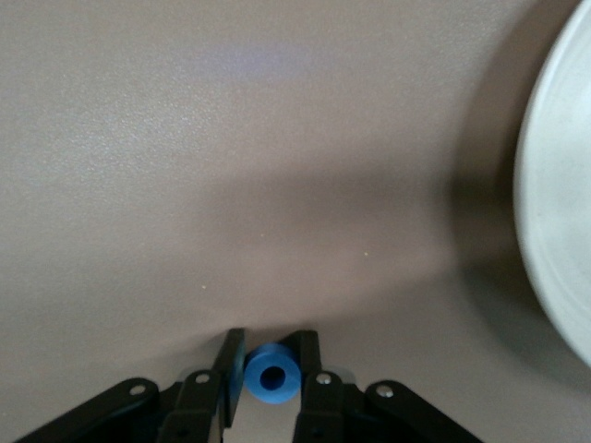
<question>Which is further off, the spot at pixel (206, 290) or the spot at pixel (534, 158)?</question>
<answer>spot at pixel (206, 290)</answer>
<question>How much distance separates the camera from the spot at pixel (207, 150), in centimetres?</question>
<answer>14.3</answer>
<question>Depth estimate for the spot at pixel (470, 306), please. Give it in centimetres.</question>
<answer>15.5</answer>
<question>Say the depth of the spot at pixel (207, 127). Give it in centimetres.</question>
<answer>14.2</answer>
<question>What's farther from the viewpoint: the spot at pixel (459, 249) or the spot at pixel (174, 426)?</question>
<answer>spot at pixel (459, 249)</answer>
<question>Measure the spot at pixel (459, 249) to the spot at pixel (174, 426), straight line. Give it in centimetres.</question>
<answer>12.3</answer>
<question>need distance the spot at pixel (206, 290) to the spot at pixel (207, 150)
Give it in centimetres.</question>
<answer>5.9</answer>
